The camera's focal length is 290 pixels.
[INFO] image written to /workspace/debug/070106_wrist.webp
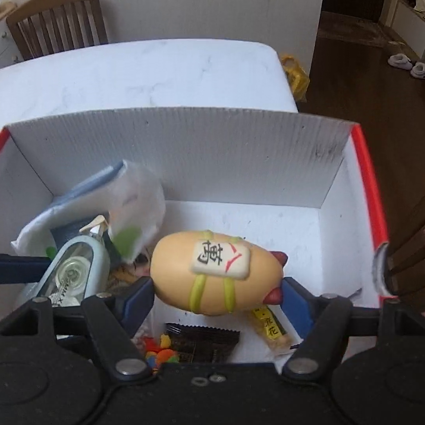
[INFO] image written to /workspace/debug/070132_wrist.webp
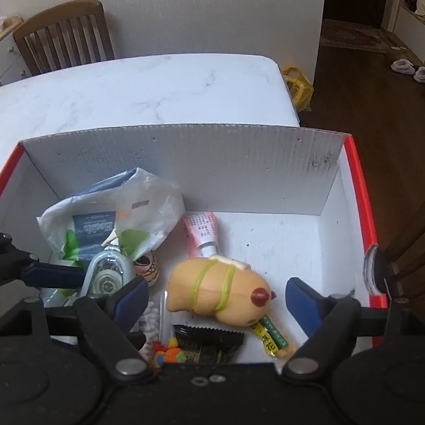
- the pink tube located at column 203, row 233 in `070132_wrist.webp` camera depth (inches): 9.6
